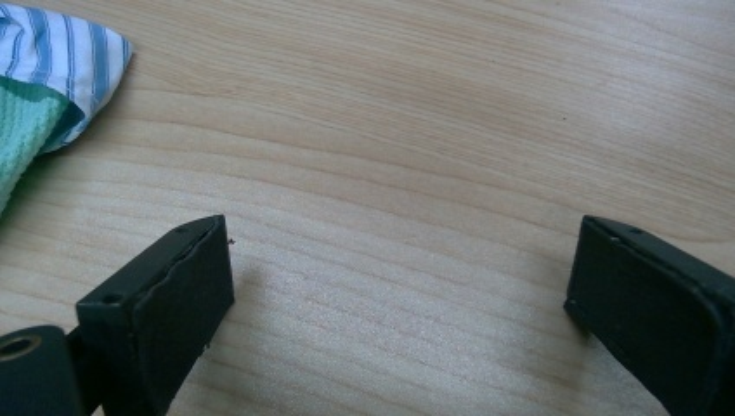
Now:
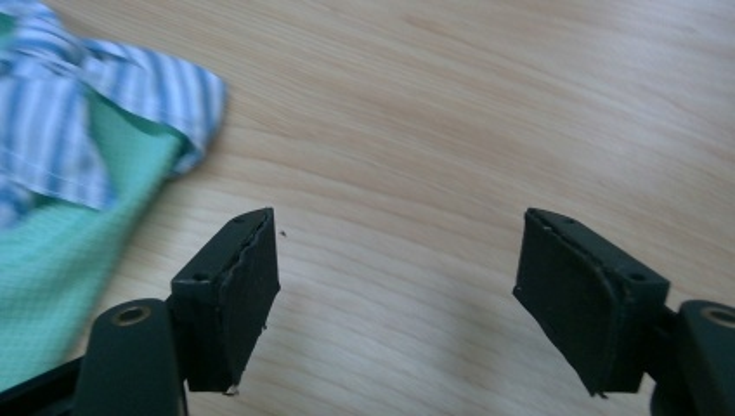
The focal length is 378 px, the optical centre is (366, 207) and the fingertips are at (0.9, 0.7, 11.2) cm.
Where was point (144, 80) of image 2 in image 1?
[22, 39]
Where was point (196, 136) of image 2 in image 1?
[82, 97]
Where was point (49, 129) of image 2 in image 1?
out of view
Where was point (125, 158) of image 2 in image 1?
out of view
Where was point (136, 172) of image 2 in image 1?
[6, 145]
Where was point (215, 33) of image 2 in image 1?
out of view
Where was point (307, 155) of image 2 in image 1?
[222, 114]
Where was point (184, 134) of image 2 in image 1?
[66, 95]
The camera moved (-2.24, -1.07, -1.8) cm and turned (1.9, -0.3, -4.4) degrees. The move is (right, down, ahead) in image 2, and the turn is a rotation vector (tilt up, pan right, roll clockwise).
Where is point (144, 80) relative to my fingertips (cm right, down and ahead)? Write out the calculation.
In image 1: (22, 39)
Lens distortion: small
Corrected for the turn = (22, 39) rotated by (-1.9, 0.3, 4.4) degrees = (44, 29)
Disparity in x = 44 - 144 = -100 px
Pixels from centre = 44 - 366 = -322 px
Depth = (focal length * move right - pixels from centre * move ahead) / disparity = (378 * (-2.24) - (-322) * (-1.8)) / (-100) = (-846.72 - 579.6) / (-100) = -1426.32 / (-100) = 14.3 cm
Right of the camera = (x - centre x) * depth / focal length = (144 - 366) * 14.3 / 378 = -8.4 cm
Down from the camera = (y - centre y) * depth / focal length = (80 - 207) * 14.3 / 378 = -4.8 cm
From the fingertips = (right, down, depth) - fingertips = (-8.4, -4.8, 14.3) - (0.9, 0.7, 11.2) = (-9.3, -5.5, 3.1) cm
Would closing now pinch that exact spot? no
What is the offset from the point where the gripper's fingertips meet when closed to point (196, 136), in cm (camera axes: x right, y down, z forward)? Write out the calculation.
In image 1: (82, 97)
Lens distortion: small
Corrected for the turn = (82, 97) rotated by (-1.9, 0.3, 4.4) degrees = (97, 90)
Disparity in x = 97 - 196 = -99 px
Pixels from centre = 97 - 366 = -269 px
Depth = (focal length * move right - pixels from centre * move ahead) / disparity = (378 * (-2.24) - (-269) * (-1.8)) / (-99) = (-846.72 - 484.2) / (-99) = -1330.92 / (-99) = 13.4 cm
Right of the camera = (x - centre x) * depth / focal length = (196 - 366) * 13.4 / 378 = -6.0 cm
Down from the camera = (y - centre y) * depth / focal length = (136 - 207) * 13.4 / 378 = -2.5 cm
From the fingertips = (right, down, depth) - fingertips = (-6.0, -2.5, 13.4) - (0.9, 0.7, 11.2) = (-6.9, -3.2, 2.2) cm
Would closing now pinch that exact spot? no
